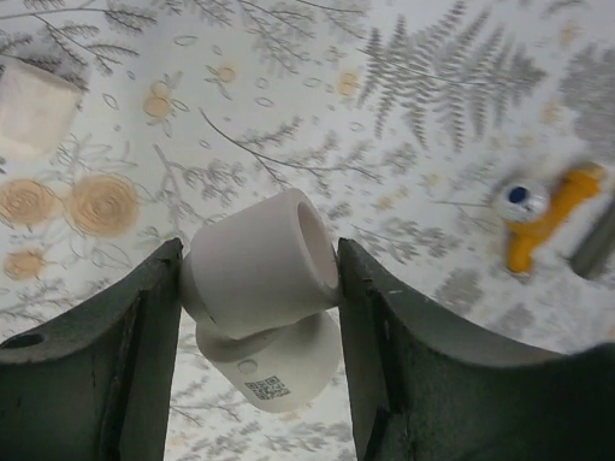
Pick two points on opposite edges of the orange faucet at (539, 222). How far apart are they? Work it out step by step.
True size ≈ 10.3 cm
Edge pixels: (507, 259), (592, 163)
Size in pixels = √((592 − 507)² + (259 − 163)²) = 128 px
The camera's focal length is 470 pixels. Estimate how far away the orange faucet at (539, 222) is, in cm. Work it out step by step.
Depth = focal length × true size / size in pixels = 470 × 10.3 / 128 = 37.8 cm
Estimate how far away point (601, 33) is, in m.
0.35
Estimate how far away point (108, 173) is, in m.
0.26
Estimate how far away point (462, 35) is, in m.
0.31
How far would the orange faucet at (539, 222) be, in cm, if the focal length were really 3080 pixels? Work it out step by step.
Depth = focal length × true size / size in pixels = 3080 × 10.3 / 128 = 247.8 cm
